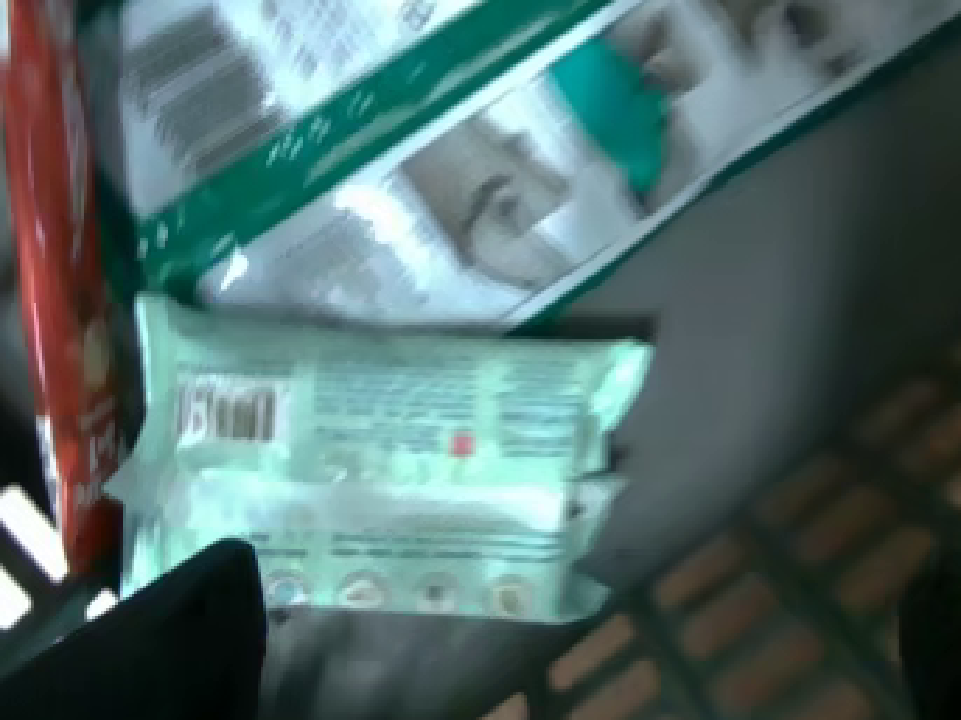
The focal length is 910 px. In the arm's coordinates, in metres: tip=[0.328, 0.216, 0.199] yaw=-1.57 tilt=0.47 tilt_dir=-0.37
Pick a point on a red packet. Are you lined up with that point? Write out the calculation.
Red packet: at (54, 245)
Where the gripper would land: (467, 381)
Offset right in the image ≈ -0.104 m
Offset up in the image ≈ 0.036 m
Image right, in the arm's axes = (cos(yaw), sin(yaw)) = (cos(-1.57), sin(-1.57)) = (0.001, -1.000)
Image up, in the arm's axes = (-sin(yaw), cos(yaw)) = (1.000, 0.001)
Move = offset right × image right + offset up × image up = -0.104 × (0.001, -1.000) + 0.036 × (1.000, 0.001) = (0.036, 0.104) m
New position = tip + move = (0.328, 0.216) + (0.036, 0.104) = (0.364, 0.320) m
Length of the move = √(0.036² + 0.104²) = 0.110 m
Lined up (within 0.02 m)? 0.110 ≥ 0.02, so no
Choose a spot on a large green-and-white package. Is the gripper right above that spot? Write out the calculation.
Large green-and-white package: at (572, 46)
Where the gripper would land: (467, 381)
Offset right in the image ≈ 0.029 m
Offset up in the image ≈ 0.095 m
Image right, in the arm's axes = (cos(yaw), sin(yaw)) = (cos(-1.57), sin(-1.57)) = (0.001, -1.000)
Image up, in the arm's axes = (-sin(yaw), cos(yaw)) = (1.000, 0.001)
Move = offset right × image right + offset up × image up = 0.029 × (0.001, -1.000) + 0.095 × (1.000, 0.001) = (0.095, -0.029) m
New position = tip + move = (0.328, 0.216) + (0.095, -0.029) = (0.423, 0.187) m
Length of the move = √(0.095² + (-0.029)²) = 0.099 m
Lined up (within 0.02 m)? 0.099 ≥ 0.02, so no
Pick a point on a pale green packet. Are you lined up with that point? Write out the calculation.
Pale green packet: at (376, 452)
Where the gripper would land: (467, 381)
Offset right in the image ≈ -0.024 m
Offset up in the image ≈ -0.019 m
Image right, in the arm's axes = (cos(yaw), sin(yaw)) = (cos(-1.57), sin(-1.57)) = (0.001, -1.000)
Image up, in the arm's axes = (-sin(yaw), cos(yaw)) = (1.000, 0.001)
Move = offset right × image right + offset up × image up = -0.024 × (0.001, -1.000) + (-0.019) × (1.000, 0.001) = (-0.019, 0.024) m
New position = tip + move = (0.328, 0.216) + (-0.019, 0.024) = (0.309, 0.240) m
Length of the move = √((-0.019)² + 0.024²) = 0.031 m
Lined up (within 0.02 m)? 0.031 ≥ 0.02, so no
